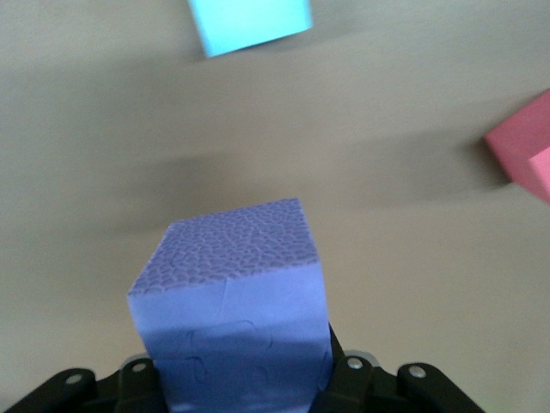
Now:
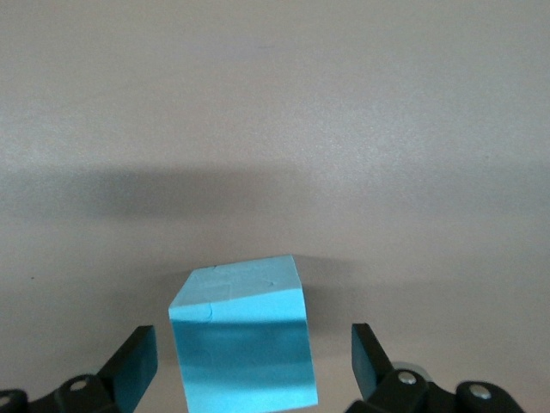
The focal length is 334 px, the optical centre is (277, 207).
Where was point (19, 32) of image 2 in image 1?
out of view
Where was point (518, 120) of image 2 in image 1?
out of view
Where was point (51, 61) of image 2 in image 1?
out of view
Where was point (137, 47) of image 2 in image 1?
out of view
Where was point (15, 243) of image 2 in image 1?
out of view
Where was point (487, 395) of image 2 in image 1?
on the gripper
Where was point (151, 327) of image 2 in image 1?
on the gripper
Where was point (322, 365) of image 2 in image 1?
[317, 47]
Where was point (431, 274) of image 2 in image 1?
out of view
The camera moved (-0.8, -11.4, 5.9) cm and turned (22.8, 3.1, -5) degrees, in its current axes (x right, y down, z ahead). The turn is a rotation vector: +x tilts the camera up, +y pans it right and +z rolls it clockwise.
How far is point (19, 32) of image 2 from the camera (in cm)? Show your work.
In image 1: out of view, so can't triangulate
Estimated depth: about 18.7 cm
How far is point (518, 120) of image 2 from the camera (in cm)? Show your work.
In image 1: out of view, so can't triangulate
Estimated depth: about 19.9 cm
